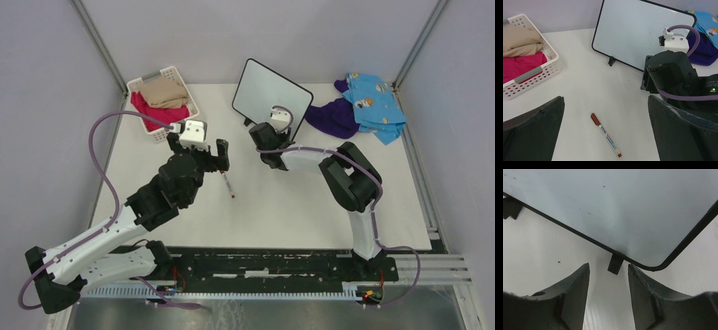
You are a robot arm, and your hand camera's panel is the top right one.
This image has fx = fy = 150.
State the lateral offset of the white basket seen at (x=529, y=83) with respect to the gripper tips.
Left 24.2 cm.
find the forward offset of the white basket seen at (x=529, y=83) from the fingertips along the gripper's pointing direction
20.4 cm.
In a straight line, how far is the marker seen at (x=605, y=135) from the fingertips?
28.8 cm.
